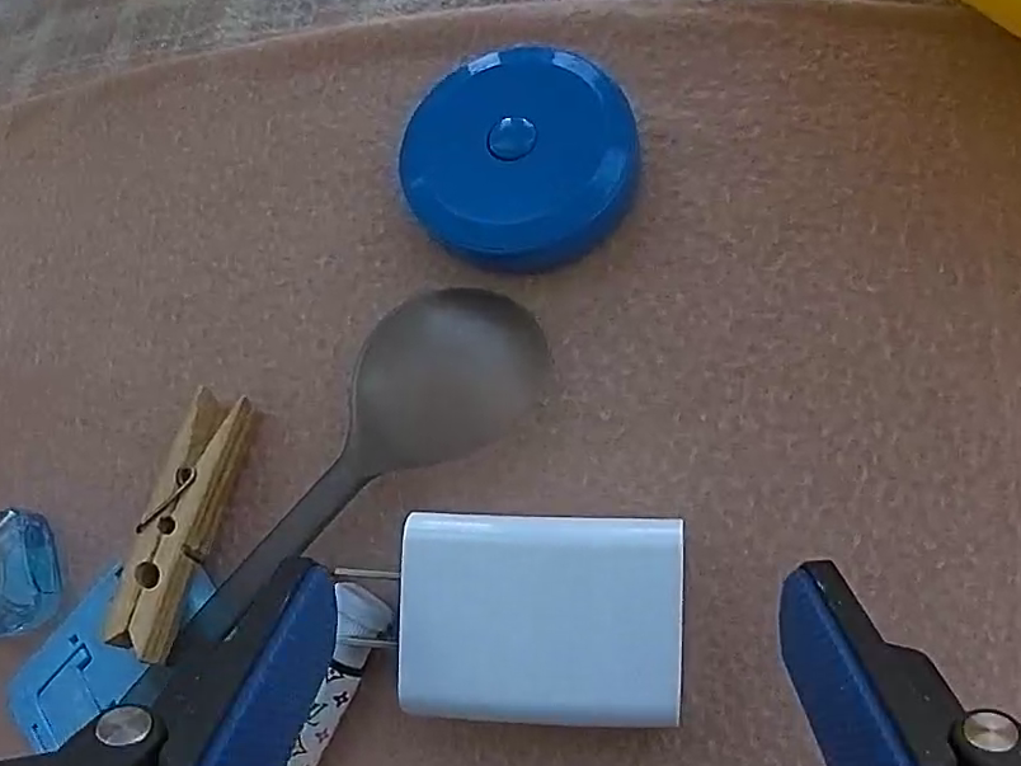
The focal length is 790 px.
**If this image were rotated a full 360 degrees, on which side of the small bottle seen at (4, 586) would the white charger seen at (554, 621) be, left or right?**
right

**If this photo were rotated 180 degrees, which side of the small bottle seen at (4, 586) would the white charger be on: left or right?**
left

